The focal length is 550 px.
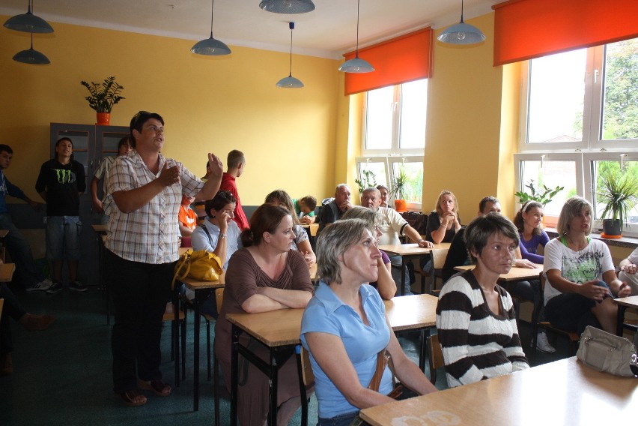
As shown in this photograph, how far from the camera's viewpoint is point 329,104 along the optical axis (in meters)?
9.09

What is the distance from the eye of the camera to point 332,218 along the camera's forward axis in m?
6.05

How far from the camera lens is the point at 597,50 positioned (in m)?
5.35

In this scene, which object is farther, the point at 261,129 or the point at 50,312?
the point at 261,129

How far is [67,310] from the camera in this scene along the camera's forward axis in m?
5.65

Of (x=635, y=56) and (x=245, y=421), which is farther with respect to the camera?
(x=635, y=56)

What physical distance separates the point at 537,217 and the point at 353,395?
376cm

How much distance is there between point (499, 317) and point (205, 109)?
6602 mm

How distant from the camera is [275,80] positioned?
8586mm

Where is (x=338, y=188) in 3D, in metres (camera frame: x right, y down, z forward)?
(0.22, -0.27, 6.17)

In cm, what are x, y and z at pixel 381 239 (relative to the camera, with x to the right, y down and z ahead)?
(66, 28, 574)

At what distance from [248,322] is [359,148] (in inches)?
266

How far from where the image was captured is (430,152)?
7.12 metres

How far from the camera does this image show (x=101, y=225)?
6.18 meters

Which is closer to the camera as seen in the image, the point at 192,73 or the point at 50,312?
the point at 50,312

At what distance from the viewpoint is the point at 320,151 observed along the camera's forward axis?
9078 millimetres

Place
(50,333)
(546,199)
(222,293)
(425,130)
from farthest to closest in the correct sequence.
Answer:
(425,130) > (546,199) > (50,333) > (222,293)

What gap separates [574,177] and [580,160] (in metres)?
0.21

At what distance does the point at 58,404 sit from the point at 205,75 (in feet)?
18.6

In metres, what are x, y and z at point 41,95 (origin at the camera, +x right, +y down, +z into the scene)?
(-3.59, -1.52, 7.08)

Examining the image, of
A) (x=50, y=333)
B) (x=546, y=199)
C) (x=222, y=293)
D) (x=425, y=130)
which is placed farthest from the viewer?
(x=425, y=130)

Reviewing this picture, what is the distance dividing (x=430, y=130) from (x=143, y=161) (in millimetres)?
4665

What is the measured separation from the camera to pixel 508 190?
622 cm
